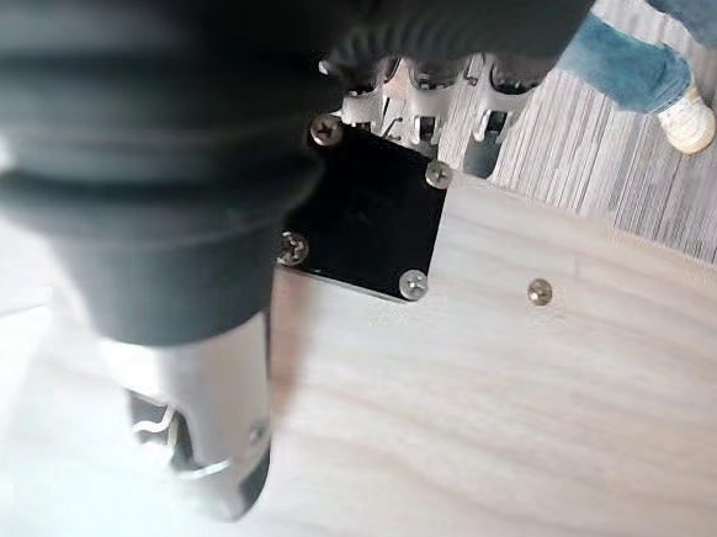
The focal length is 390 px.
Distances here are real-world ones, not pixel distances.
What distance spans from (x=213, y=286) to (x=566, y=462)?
16.9cm

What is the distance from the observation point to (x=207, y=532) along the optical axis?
0.125 m

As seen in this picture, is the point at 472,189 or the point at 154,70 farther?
the point at 472,189

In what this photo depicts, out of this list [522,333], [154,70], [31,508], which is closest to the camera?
[154,70]

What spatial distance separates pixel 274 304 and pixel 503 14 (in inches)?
4.00

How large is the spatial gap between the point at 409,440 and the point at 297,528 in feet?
0.163

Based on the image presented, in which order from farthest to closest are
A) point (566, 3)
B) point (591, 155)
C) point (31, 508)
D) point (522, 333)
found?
point (591, 155) → point (522, 333) → point (31, 508) → point (566, 3)

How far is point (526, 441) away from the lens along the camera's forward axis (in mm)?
158

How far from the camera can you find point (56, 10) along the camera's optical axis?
0.041m

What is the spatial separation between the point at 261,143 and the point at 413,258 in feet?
0.301

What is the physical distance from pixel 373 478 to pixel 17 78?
0.141 m

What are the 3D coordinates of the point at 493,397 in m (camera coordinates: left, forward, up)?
(-0.052, 0.151, -0.050)

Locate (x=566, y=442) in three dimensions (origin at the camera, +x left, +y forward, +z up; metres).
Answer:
(-0.088, 0.164, -0.074)

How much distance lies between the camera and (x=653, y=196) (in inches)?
31.67

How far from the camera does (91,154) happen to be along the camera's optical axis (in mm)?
49

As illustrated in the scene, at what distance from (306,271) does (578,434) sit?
0.447 ft

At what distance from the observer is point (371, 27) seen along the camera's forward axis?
67mm

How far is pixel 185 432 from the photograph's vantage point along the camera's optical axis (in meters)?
0.077

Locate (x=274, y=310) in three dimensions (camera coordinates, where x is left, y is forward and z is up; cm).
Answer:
(3.0, 13.4, -1.5)

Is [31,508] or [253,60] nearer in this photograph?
[253,60]

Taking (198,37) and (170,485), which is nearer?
(198,37)

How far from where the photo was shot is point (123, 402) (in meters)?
0.124

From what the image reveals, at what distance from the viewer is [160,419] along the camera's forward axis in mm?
75
